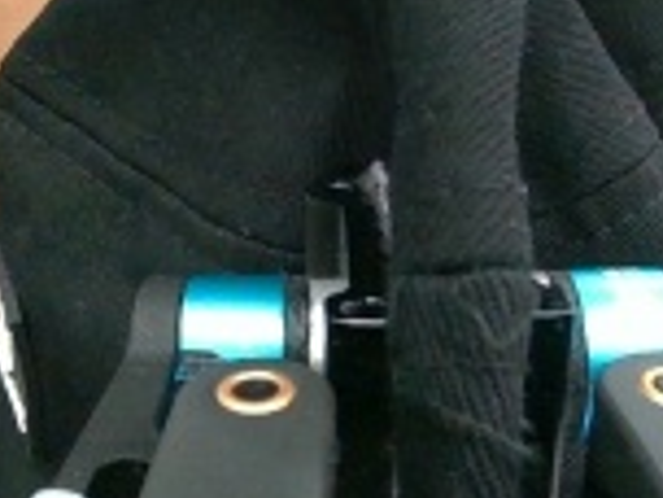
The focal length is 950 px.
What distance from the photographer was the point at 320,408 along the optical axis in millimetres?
73

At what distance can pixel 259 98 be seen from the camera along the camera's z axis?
0.349 feet

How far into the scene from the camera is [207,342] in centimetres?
8.8

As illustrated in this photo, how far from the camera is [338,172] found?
0.11m

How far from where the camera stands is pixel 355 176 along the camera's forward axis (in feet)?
0.35

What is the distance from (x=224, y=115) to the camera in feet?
0.35

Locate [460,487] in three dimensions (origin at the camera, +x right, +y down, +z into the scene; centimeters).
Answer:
(1.1, 2.0, 7.9)

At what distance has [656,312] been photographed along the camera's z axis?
8.8 cm

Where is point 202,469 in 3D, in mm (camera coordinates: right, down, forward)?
(-9, 15, 66)

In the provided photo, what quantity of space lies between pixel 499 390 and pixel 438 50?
1.14 inches

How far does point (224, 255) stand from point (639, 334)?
0.158 feet

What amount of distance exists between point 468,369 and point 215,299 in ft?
0.09

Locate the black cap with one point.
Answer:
[434, 76]

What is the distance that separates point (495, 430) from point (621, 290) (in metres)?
0.02

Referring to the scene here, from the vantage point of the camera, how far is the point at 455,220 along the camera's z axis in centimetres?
7.8
